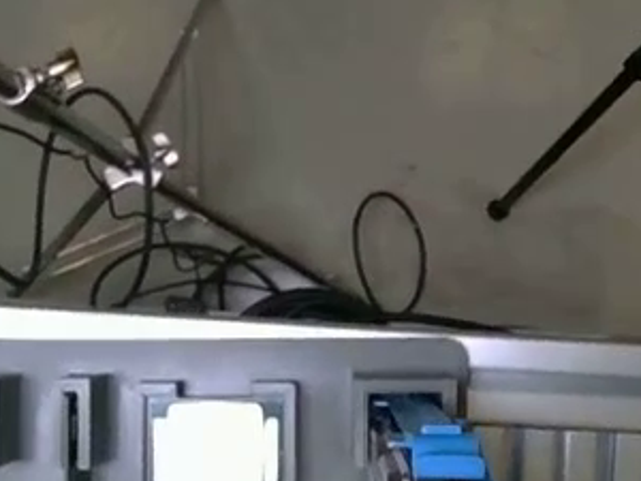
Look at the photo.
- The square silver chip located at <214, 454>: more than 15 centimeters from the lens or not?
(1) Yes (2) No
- (1)
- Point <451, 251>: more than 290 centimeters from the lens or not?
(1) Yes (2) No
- (2)
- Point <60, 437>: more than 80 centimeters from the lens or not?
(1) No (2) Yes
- (1)
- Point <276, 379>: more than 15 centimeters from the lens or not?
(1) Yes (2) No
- (1)
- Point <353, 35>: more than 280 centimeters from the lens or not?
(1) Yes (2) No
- (2)
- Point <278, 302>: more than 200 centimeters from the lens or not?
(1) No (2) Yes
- (1)
